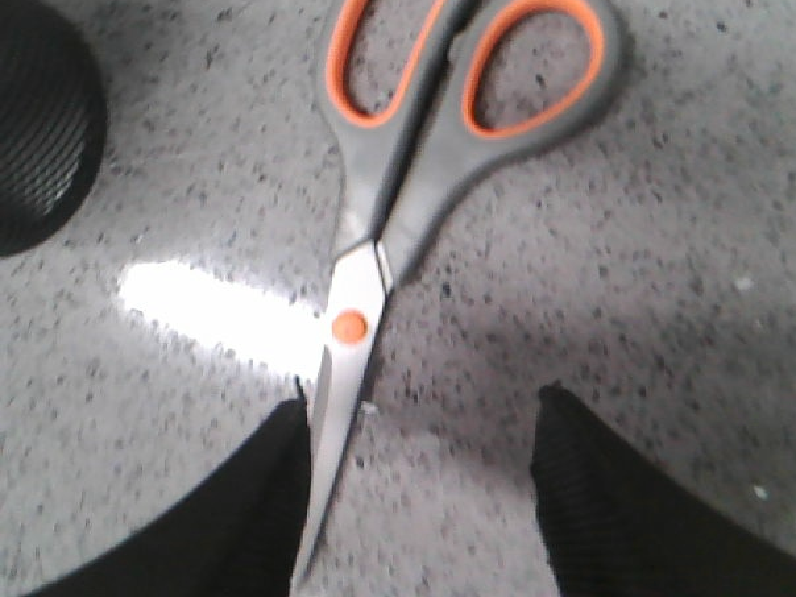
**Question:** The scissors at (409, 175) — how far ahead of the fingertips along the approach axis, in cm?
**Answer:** 7.5

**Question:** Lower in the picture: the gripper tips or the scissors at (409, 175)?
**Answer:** The gripper tips

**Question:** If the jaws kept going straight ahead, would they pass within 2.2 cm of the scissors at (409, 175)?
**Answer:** No

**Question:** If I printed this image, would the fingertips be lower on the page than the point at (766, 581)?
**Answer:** No

